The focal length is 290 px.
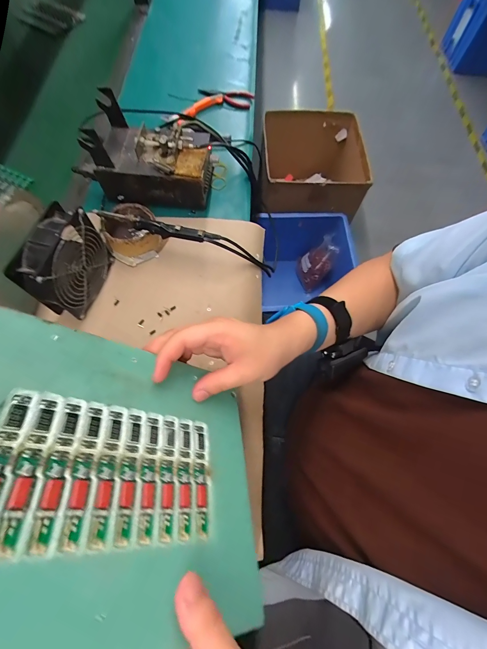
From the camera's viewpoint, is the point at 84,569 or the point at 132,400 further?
the point at 132,400

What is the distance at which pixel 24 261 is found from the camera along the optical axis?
343 mm

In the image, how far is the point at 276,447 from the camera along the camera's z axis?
0.520 metres

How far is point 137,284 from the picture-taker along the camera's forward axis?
1.512ft

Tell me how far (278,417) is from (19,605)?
437 mm

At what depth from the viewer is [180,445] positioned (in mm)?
264

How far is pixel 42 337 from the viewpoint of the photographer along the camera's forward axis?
0.235 metres

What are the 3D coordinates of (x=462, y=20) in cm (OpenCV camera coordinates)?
(113.5, -157.7, 149.0)

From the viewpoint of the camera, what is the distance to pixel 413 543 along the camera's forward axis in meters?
0.225

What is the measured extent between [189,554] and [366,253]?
1.745 m

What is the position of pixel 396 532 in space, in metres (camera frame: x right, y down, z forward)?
(0.128, 0.174, 0.240)

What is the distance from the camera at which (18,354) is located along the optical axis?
21.9 cm

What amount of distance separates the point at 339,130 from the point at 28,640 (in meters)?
1.597

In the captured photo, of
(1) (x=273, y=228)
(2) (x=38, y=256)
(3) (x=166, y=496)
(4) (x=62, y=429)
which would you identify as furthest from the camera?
(1) (x=273, y=228)

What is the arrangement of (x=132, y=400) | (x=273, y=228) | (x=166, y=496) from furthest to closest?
1. (x=273, y=228)
2. (x=132, y=400)
3. (x=166, y=496)

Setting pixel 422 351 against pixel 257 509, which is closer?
pixel 422 351

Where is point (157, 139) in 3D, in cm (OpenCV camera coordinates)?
(-14.5, -31.0, 48.1)

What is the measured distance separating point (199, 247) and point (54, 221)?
0.204m

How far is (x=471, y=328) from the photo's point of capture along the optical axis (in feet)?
0.751

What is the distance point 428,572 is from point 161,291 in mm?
432

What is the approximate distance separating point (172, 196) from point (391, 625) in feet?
1.884

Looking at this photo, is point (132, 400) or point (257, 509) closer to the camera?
point (132, 400)

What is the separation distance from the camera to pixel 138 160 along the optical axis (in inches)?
18.54
